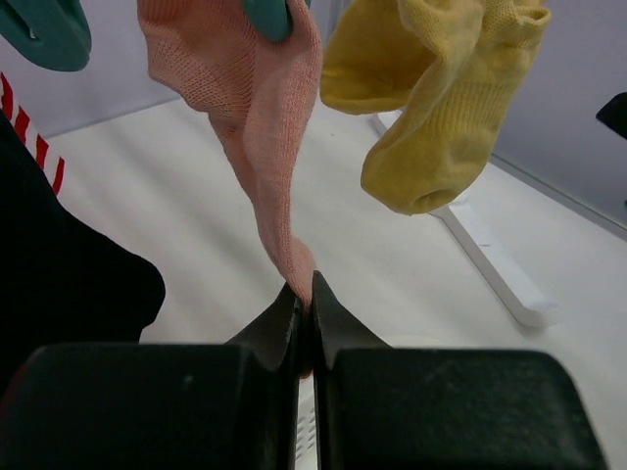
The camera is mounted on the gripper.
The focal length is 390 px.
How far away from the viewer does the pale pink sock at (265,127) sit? About 10.6 cm.
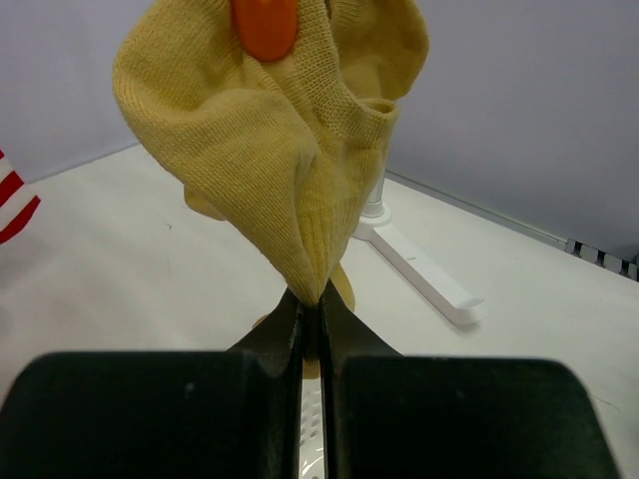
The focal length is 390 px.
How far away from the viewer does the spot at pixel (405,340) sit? About 37.1 cm.
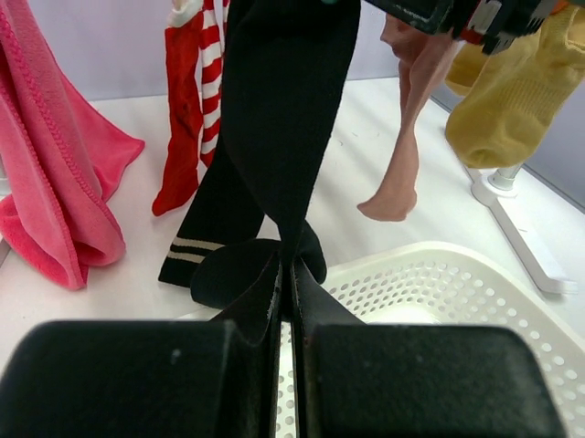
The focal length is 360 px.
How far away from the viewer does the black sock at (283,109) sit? About 14.4 cm.
